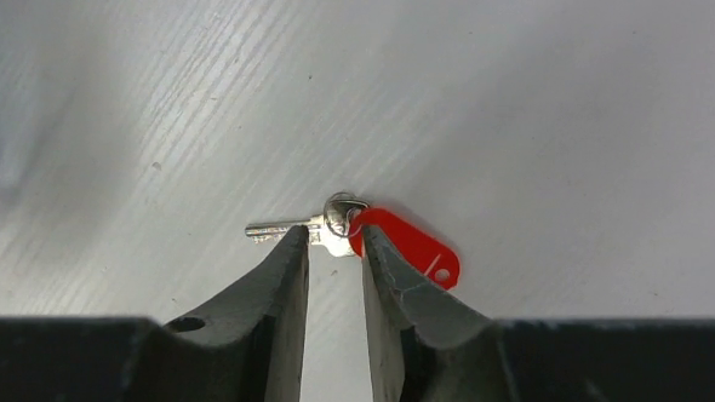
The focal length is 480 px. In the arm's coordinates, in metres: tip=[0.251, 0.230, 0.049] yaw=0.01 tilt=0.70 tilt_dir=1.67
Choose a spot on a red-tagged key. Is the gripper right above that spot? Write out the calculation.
Red-tagged key: at (421, 251)
Going straight down, the gripper lands at: (343, 204)
Gap right in the picture ≈ 0.031 m
Gap up in the picture ≈ -0.018 m
Picture right, in the arm's axes = (cos(yaw), sin(yaw)) = (cos(0.01), sin(0.01)) = (1.000, 0.010)
Picture up, in the arm's axes = (-sin(yaw), cos(yaw)) = (-0.010, 1.000)
Move = gap right × picture right + gap up × picture up = 0.031 × (1.000, 0.010) + (-0.018) × (-0.010, 1.000) = (0.031, -0.018) m
Goal = tip + move = (0.251, 0.230) + (0.031, -0.018) = (0.282, 0.212) m
Distance to move = √(0.031² + (-0.018)²) = 0.036 m
Lined up (within 0.02 m)? 0.036 ≥ 0.02, so no
